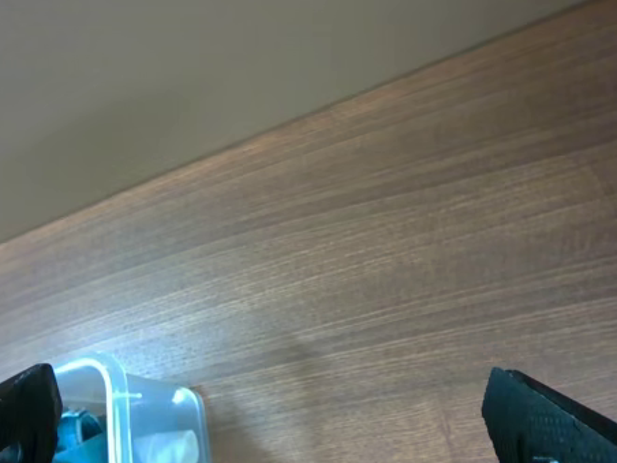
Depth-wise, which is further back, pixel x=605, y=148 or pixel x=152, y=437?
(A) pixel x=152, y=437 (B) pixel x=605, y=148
B
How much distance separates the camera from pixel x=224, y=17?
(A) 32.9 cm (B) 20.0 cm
A
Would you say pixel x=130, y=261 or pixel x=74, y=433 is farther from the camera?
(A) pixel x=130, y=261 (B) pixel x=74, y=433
A
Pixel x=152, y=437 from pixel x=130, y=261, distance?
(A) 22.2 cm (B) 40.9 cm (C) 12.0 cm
A
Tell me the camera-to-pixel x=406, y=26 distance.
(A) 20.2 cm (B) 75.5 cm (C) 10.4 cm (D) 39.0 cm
D
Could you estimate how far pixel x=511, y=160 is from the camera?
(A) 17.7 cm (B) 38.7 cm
B
